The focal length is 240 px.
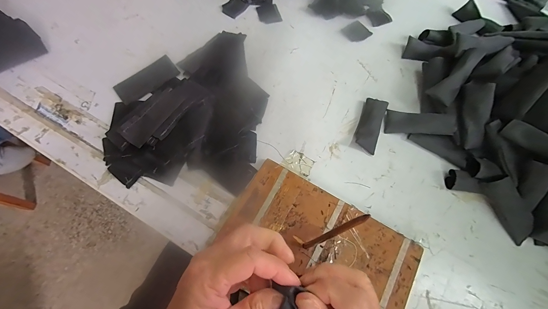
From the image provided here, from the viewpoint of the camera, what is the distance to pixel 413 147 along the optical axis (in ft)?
1.403

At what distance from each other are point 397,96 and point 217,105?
1.139 feet

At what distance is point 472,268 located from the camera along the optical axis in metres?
0.362

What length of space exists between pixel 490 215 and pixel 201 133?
47.8 cm

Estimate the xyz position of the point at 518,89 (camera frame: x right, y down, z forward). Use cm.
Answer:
(38.5, -10.2, 37.9)

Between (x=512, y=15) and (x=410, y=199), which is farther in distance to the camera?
(x=512, y=15)

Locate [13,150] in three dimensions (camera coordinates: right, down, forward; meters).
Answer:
(-0.966, -0.015, 0.895)

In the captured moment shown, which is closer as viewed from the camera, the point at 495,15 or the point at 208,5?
the point at 208,5

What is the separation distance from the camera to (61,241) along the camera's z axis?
3.449 feet

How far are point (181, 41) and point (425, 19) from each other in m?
0.543

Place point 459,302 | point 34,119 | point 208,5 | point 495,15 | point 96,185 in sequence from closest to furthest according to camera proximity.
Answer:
point 459,302 → point 96,185 → point 34,119 → point 208,5 → point 495,15

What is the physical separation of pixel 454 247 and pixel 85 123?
64.1 centimetres

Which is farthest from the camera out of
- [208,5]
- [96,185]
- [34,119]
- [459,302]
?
[208,5]

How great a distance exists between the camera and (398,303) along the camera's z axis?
0.329 meters

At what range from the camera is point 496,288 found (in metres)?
0.349

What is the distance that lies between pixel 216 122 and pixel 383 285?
343 mm

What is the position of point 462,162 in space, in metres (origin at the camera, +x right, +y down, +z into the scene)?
(0.325, 0.014, 0.416)

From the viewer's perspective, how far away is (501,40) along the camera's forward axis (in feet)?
1.444

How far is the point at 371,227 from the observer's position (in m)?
0.366

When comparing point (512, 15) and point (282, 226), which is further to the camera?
point (512, 15)

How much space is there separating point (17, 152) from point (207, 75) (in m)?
0.966

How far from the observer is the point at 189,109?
397mm

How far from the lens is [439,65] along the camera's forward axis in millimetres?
452
